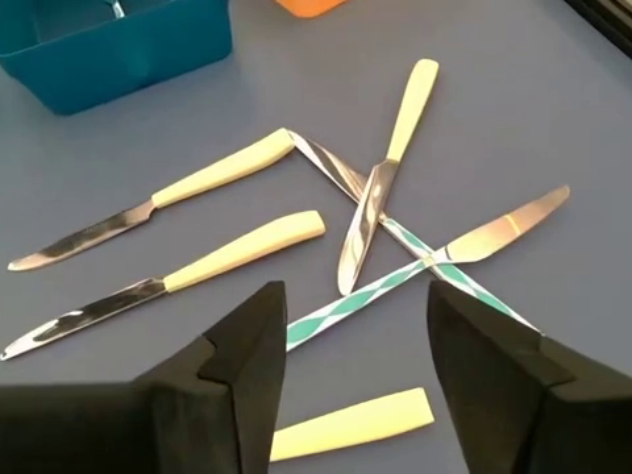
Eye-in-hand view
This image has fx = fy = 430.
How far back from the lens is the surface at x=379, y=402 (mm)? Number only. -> 229
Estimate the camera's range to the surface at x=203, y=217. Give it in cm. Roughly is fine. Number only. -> 30
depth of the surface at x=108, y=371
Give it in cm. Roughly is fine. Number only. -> 25
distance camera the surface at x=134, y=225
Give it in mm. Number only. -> 304
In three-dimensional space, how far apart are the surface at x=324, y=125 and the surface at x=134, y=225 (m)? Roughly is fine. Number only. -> 0.16
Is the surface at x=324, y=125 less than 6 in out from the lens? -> No
